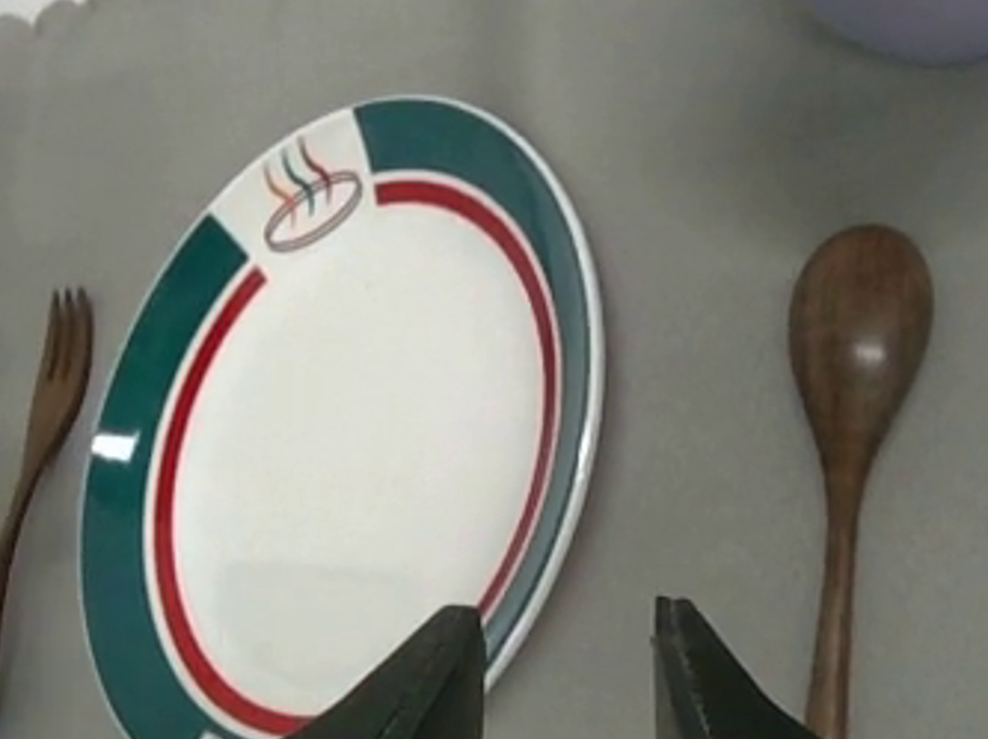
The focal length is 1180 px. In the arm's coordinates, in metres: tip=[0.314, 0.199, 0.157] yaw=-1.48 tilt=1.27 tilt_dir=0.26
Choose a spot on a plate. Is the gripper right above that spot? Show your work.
Plate: at (351, 425)
Going straight down, the gripper lands at: (859, 735)
Gap right in the picture ≈ -0.140 m
Gap up in the picture ≈ 0.098 m
Picture right, in the arm's axes = (cos(yaw), sin(yaw)) = (cos(-1.48), sin(-1.48)) = (0.091, -0.996)
Picture up, in the arm's axes = (-sin(yaw), cos(yaw)) = (0.996, 0.091)
Move = gap right × picture right + gap up × picture up = -0.140 × (0.091, -0.996) + 0.098 × (0.996, 0.091) = (0.085, 0.148) m
New position = tip + move = (0.314, 0.199) + (0.085, 0.148) = (0.399, 0.347) m
Length of the move = √(0.085² + 0.148²) = 0.171 m
Lined up (within 0.02 m)? 0.171 ≥ 0.02, so no
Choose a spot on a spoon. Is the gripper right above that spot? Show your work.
Spoon: at (855, 411)
Going straight down, the gripper lands at: (859, 735)
Gap right in the picture ≈ 0.008 m
Gap up in the picture ≈ 0.070 m
Picture right, in the arm's axes = (cos(yaw), sin(yaw)) = (cos(-1.48), sin(-1.48)) = (0.091, -0.996)
Picture up, in the arm's axes = (-sin(yaw), cos(yaw)) = (0.996, 0.091)
Move = gap right × picture right + gap up × picture up = 0.008 × (0.091, -0.996) + 0.070 × (0.996, 0.091) = (0.070, -0.002) m
New position = tip + move = (0.314, 0.199) + (0.070, -0.002) = (0.384, 0.197) m
Length of the move = √(0.070² + (-0.002)²) = 0.070 m
Lined up (within 0.02 m)? 0.070 ≥ 0.02, so no
